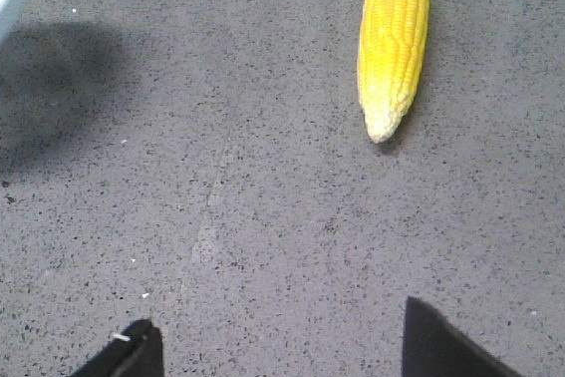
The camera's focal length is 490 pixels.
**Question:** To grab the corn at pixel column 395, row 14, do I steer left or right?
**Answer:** right

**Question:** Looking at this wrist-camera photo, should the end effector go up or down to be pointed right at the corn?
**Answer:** up

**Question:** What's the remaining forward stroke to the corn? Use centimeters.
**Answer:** 29.1

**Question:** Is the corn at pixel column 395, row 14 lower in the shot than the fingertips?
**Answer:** no

